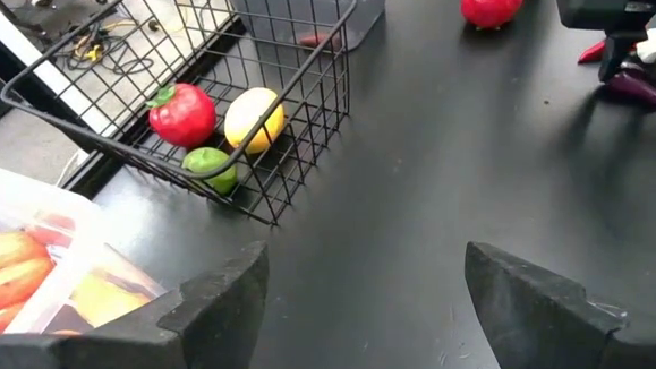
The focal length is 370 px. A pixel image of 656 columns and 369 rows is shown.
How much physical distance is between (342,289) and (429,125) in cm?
19.6

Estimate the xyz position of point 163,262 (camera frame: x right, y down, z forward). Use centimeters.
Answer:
(-15.9, 7.5, 35.5)

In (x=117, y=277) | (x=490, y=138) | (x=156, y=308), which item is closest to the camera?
(x=156, y=308)

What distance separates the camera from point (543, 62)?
1.328 feet

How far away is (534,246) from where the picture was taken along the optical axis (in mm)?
290

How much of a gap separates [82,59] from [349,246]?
281.0 cm

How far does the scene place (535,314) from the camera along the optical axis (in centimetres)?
7.2

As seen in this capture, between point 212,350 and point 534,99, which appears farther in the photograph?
point 534,99

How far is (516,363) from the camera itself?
79mm

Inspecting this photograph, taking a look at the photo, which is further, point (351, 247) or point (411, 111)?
point (411, 111)

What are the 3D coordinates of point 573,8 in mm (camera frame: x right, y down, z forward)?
(192, -137, 282)

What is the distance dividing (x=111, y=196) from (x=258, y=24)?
299 mm

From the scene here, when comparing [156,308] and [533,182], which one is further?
[533,182]

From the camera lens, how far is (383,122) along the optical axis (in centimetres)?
40.1

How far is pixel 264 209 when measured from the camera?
367 millimetres

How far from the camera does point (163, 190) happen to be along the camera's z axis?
410mm

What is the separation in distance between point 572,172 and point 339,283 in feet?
0.754

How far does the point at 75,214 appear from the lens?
0.666 ft

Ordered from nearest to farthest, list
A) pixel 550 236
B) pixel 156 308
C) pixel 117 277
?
pixel 156 308, pixel 117 277, pixel 550 236

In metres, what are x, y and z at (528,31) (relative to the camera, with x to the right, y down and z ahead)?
(0.242, -0.185, 0.439)

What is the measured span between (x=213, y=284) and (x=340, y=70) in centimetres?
42.6

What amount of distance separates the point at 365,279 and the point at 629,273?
0.198 meters

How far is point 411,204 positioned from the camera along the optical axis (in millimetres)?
336
